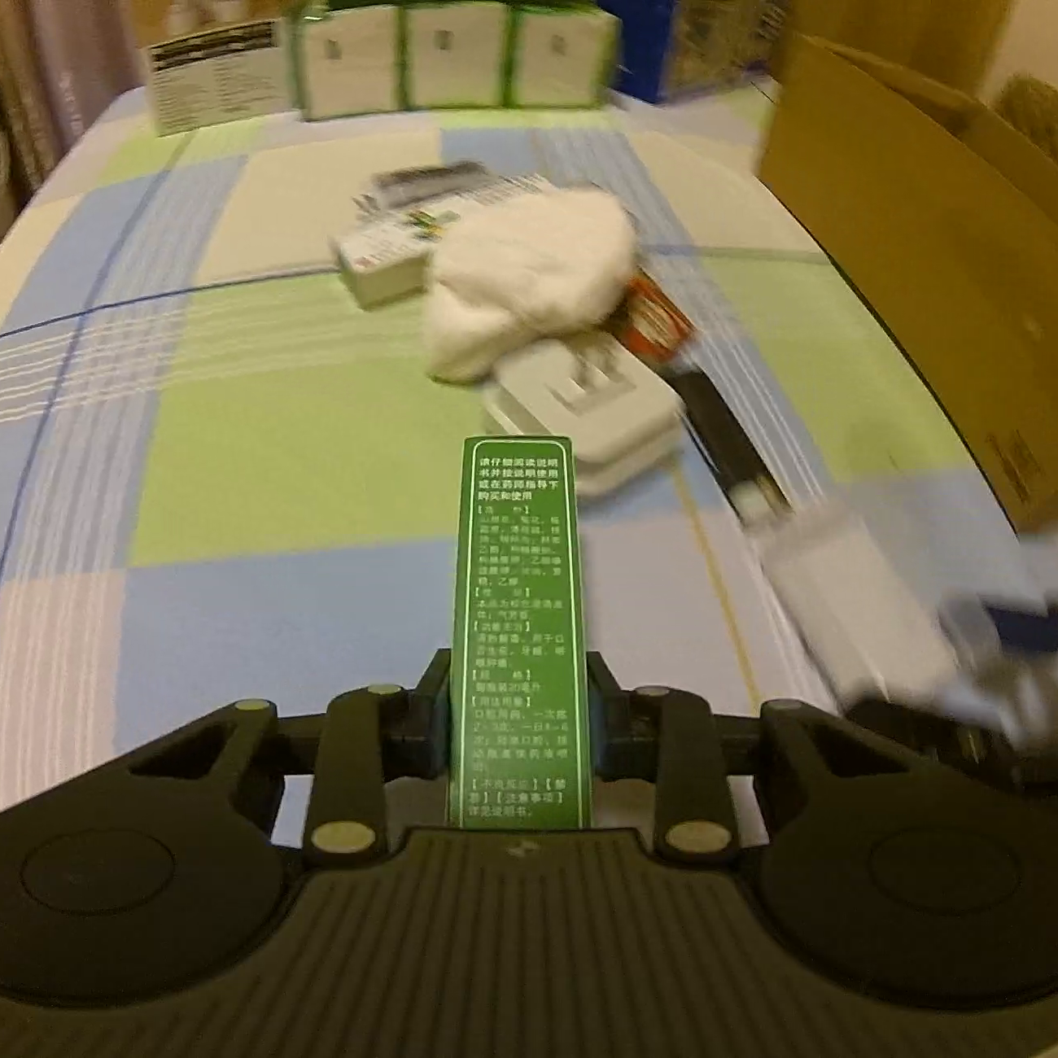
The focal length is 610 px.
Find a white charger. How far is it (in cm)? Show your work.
Pixel: (586, 416)
Edge pixels: (518, 352), (656, 466)
Size in the image = √((656 − 518)² + (466 − 352)²) = 179 px
Physical size ≈ 6.9 cm
Depth = focal length × physical size / size in the image = 610 × 6.9 / 179 = 23.5 cm
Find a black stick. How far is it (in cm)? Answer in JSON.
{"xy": [724, 432], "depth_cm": 24.7}
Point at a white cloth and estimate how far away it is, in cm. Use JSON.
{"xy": [530, 269], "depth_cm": 22.6}
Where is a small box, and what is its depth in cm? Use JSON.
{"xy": [383, 261], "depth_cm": 27.0}
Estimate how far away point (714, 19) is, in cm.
41.7
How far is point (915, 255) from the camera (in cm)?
27.2
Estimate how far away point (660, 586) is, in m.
0.215
